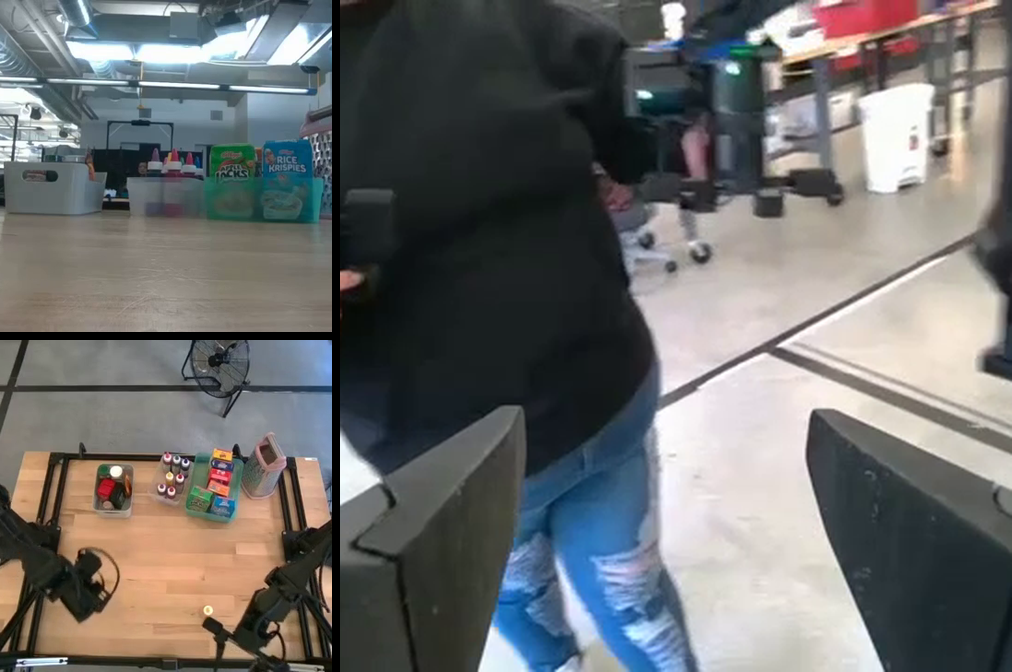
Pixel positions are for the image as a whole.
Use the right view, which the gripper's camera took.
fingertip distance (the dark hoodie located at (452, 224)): 44 centimetres
